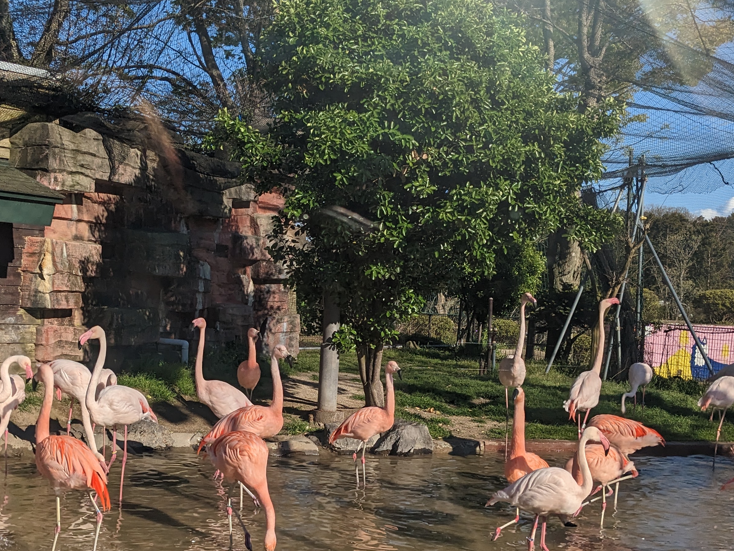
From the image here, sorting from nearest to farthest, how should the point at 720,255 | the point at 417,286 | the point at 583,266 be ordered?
the point at 417,286 → the point at 583,266 → the point at 720,255

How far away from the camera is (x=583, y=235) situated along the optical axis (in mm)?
11572

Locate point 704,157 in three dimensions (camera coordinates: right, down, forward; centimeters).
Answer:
(440, -153, 1302)

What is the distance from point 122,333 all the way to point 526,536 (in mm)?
7774

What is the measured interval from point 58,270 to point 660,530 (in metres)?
8.14

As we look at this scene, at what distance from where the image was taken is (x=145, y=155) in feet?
45.5

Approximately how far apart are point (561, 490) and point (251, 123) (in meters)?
7.60

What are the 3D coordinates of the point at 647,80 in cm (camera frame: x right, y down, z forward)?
(272, -189, 967)

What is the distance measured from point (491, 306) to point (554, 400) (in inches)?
121

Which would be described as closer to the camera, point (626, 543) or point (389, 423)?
point (626, 543)

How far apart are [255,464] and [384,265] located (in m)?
5.22

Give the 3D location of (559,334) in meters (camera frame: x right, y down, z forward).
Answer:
(4.31, 1.35, 21.98)

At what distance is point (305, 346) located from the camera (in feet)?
86.4

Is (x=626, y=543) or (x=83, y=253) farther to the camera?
(x=83, y=253)

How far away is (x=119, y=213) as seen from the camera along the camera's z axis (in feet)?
44.8

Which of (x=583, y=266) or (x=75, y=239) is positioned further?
(x=583, y=266)

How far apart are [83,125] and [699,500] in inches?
350

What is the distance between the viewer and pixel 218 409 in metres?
9.56

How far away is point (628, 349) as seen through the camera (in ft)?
64.4

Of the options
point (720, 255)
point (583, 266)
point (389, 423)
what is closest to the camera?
point (389, 423)

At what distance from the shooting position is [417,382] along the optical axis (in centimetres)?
1665

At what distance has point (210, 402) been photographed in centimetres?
961

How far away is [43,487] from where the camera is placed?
334 inches
